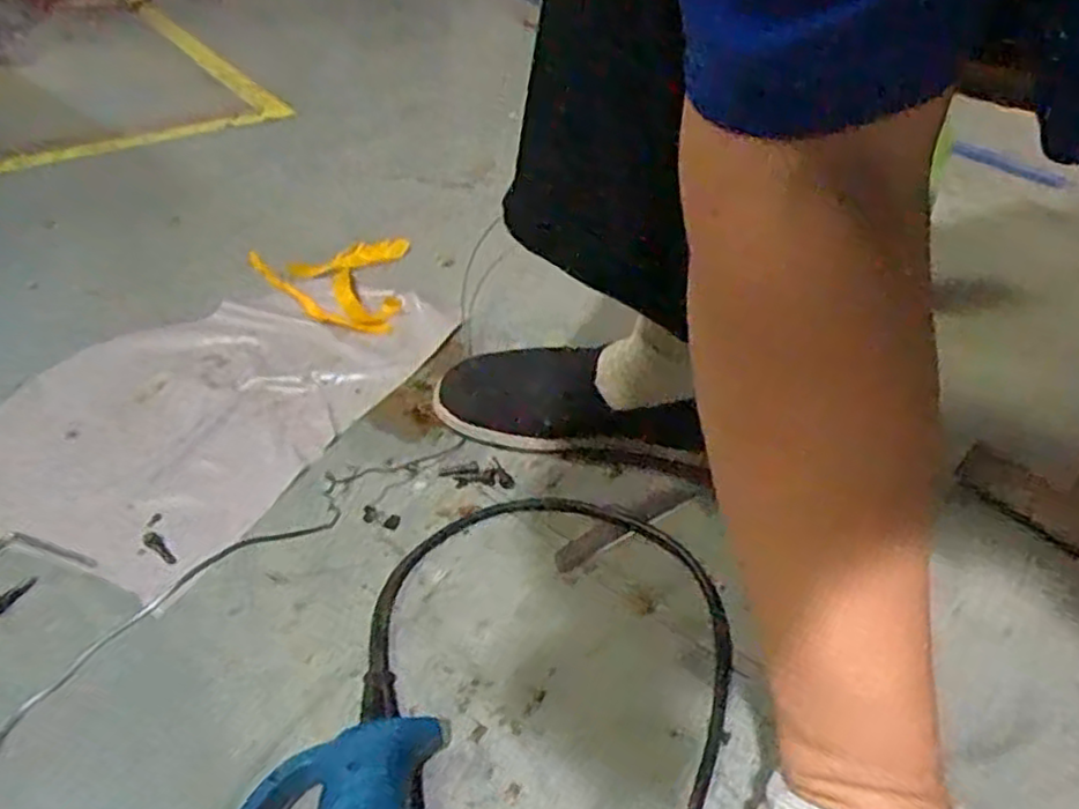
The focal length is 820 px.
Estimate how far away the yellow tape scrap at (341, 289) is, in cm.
84.6
